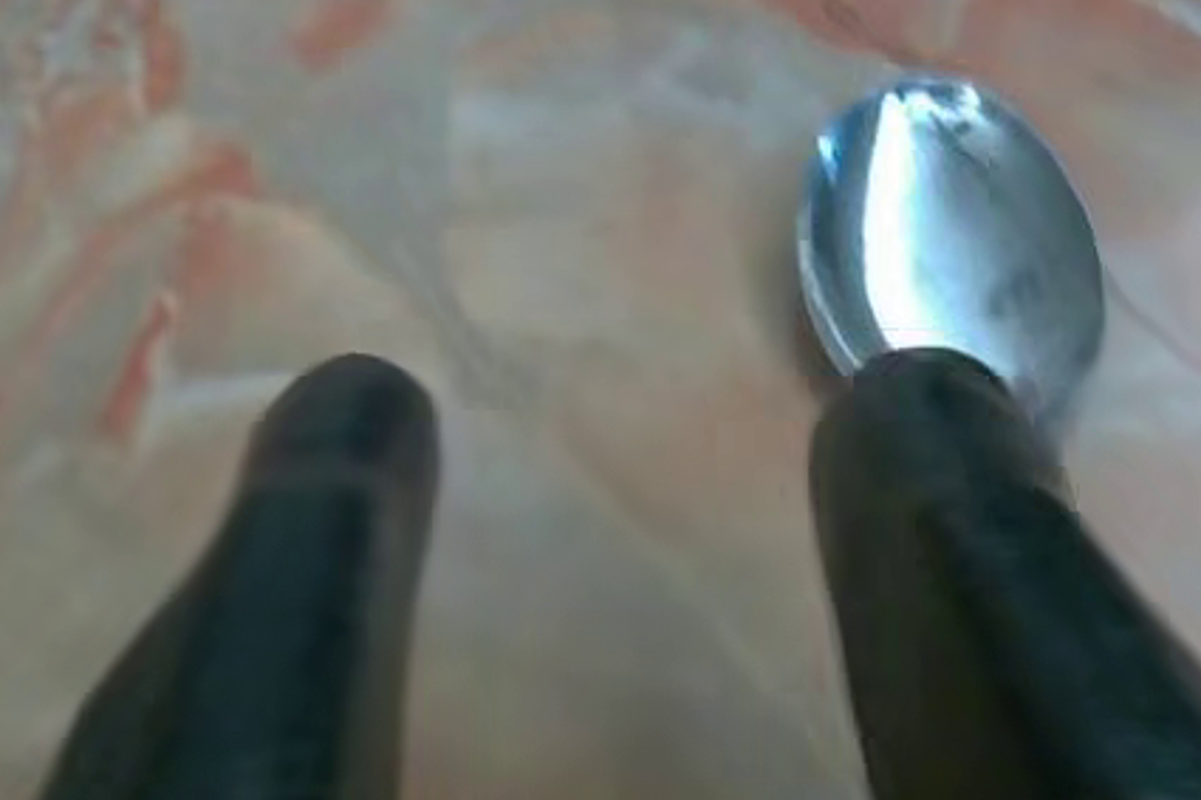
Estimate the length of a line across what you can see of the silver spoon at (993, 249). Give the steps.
Physical span ≈ 4.5 cm
Opposite edges: (802, 202), (1101, 276)
Apparent span = √((1101 − 802)² + (276 − 202)²) = 308 px
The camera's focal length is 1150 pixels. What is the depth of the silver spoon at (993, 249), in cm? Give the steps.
Depth = focal length × physical span / apparent span = 1150 × 4.5 / 308 = 16.8 cm
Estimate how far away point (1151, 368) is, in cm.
16.2
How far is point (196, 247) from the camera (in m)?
0.21
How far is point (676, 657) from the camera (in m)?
0.15
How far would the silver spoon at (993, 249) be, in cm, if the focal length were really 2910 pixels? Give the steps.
Depth = focal length × physical span / apparent span = 2910 × 4.5 / 308 = 42.5 cm
